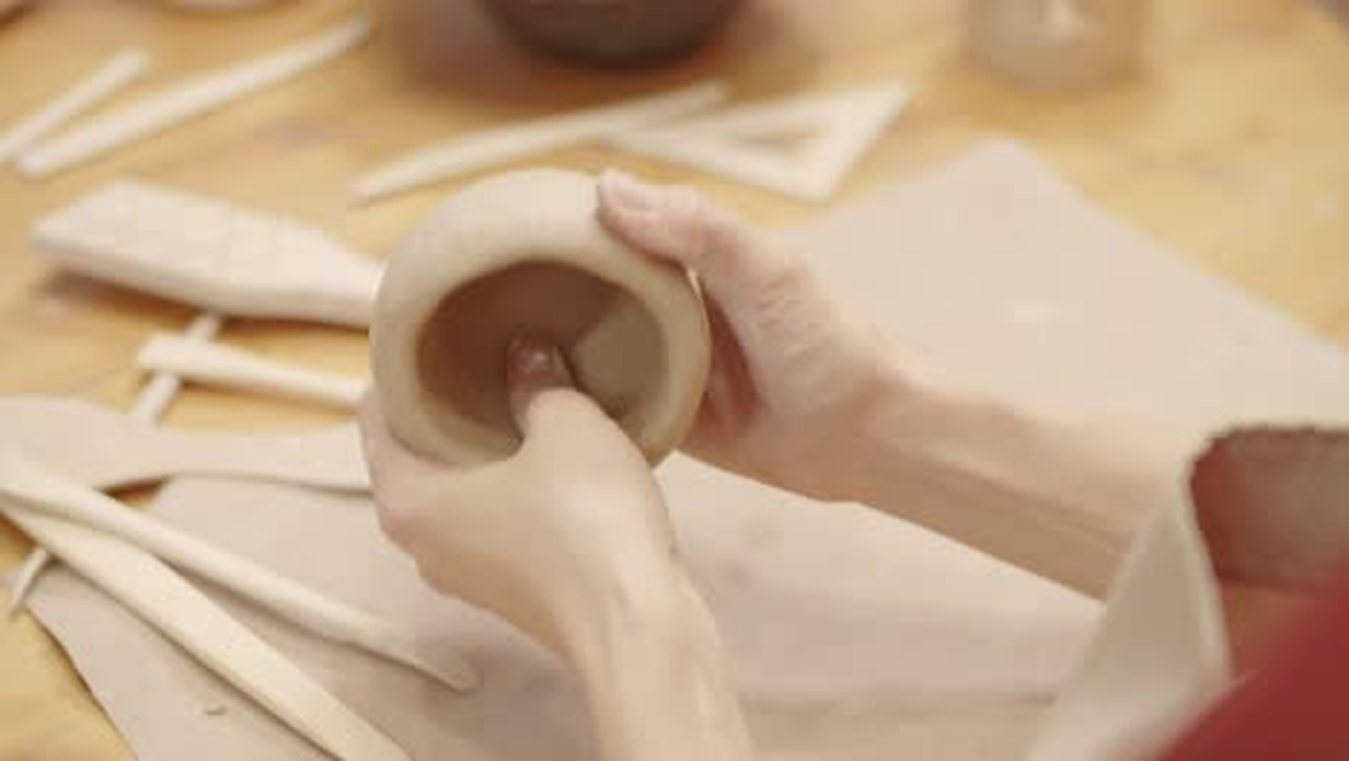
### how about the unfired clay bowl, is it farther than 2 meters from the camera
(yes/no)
No

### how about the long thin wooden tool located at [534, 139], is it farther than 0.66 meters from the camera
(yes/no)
Yes

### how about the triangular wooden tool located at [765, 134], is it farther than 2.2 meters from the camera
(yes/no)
No

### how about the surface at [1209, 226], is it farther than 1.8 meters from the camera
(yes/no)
No

